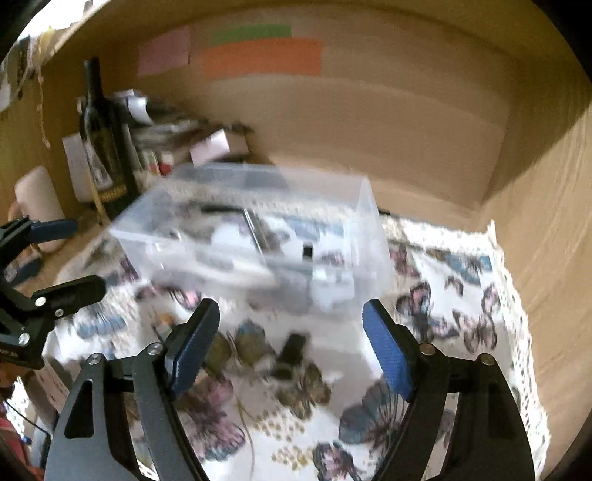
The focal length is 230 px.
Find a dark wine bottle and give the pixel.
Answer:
(103, 137)

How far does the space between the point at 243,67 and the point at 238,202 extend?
0.226 meters

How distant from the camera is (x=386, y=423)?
12.4 centimetres

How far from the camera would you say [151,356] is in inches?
2.47

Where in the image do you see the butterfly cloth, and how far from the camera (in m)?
[444, 295], 0.216 m

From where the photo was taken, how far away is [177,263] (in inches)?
7.25

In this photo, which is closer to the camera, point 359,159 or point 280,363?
point 280,363

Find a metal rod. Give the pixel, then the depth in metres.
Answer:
[255,228], 0.291 metres

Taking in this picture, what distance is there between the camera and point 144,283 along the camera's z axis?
0.214m

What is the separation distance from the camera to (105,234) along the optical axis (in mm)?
276

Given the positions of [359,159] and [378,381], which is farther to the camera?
[359,159]

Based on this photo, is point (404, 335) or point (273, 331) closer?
point (404, 335)

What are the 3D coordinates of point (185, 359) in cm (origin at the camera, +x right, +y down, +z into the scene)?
(-3.7, 4.0, 6.8)

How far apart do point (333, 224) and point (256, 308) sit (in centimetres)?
16.4

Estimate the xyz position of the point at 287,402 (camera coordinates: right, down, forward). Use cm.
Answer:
(-0.2, 11.8, 14.2)

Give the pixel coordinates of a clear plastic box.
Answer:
(366,228)

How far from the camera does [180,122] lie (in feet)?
1.020

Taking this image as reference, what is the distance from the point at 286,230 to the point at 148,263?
174 mm

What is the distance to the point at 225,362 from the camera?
16.4 cm

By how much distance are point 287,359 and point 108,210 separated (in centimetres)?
35.5

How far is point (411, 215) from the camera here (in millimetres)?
358
